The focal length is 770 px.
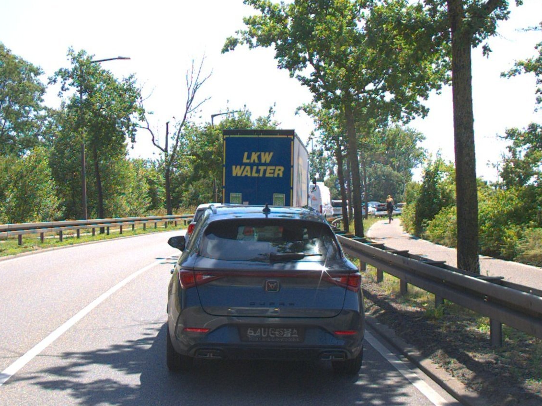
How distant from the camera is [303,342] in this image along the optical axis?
590cm

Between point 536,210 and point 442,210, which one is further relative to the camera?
point 442,210

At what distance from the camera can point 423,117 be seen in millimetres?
22422

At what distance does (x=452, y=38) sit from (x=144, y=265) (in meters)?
9.38

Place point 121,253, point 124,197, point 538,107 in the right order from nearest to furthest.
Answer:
point 538,107 → point 121,253 → point 124,197

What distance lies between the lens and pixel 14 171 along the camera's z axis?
46935mm

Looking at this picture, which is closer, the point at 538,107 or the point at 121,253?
the point at 538,107

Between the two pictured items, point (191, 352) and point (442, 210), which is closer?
point (191, 352)

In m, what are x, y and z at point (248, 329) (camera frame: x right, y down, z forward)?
(-0.17, 0.94, 6.01)

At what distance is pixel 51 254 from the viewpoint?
833 inches

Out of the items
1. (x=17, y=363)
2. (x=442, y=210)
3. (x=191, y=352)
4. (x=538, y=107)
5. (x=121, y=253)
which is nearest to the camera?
(x=191, y=352)

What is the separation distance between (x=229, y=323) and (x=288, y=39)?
15.6 metres

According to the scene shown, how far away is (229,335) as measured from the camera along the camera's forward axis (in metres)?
5.85

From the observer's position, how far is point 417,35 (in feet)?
36.8

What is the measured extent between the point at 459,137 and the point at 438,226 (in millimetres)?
17262

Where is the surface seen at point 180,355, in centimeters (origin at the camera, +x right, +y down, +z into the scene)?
(-70, 113, 600)

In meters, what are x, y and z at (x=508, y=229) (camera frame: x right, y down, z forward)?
(5.39, 0.57, 18.07)

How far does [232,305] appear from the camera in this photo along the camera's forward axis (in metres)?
5.96

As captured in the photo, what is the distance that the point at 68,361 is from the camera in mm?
7111

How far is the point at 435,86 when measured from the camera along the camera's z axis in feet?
72.4

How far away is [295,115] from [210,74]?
20216 mm

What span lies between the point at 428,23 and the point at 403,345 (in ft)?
15.8

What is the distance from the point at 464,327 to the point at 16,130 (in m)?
55.8
